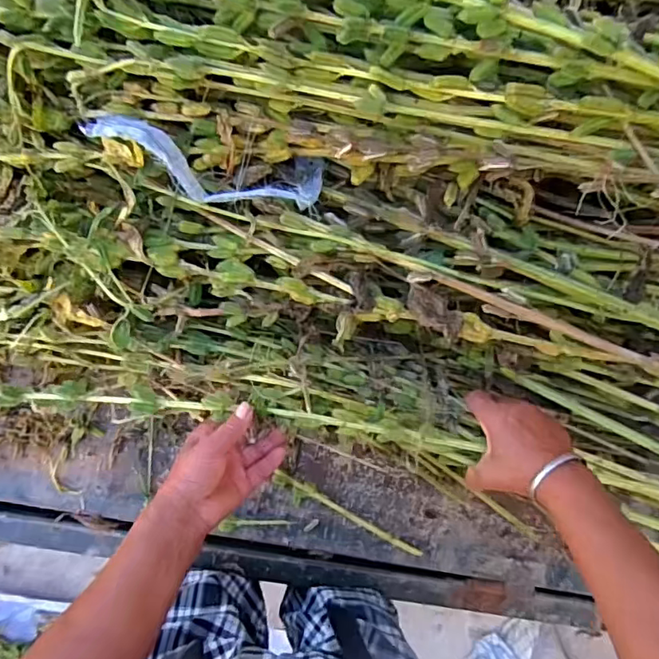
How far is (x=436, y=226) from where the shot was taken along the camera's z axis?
1.636 ft

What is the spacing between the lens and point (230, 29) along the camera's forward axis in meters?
0.402

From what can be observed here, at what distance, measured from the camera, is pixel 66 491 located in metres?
0.659

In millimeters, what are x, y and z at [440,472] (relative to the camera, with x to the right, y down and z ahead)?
(144, 185, 695)

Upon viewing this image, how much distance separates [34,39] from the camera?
1.390 feet

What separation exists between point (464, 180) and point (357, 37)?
16.0 cm

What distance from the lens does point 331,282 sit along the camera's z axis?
19.80 inches

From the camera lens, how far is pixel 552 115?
41.2 cm

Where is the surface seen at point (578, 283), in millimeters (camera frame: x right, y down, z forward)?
(230, -42, 497)

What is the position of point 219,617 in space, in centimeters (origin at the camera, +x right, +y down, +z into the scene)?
(-11.9, 31.1, 58.2)

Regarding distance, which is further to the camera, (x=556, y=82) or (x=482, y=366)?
(x=482, y=366)

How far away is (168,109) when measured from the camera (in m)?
0.460

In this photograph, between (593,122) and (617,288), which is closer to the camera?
(593,122)

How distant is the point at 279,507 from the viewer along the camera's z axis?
679 mm

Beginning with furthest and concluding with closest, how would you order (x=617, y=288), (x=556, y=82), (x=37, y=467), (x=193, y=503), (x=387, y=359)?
1. (x=37, y=467)
2. (x=387, y=359)
3. (x=617, y=288)
4. (x=193, y=503)
5. (x=556, y=82)

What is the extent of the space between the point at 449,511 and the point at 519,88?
514mm

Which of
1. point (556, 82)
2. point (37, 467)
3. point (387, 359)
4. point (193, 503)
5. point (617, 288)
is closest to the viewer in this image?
point (556, 82)

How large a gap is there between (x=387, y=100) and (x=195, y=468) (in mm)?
341

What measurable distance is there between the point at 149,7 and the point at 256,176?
0.493ft

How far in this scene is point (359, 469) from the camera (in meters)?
0.692

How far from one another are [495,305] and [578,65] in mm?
204

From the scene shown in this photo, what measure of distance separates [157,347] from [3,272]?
180mm
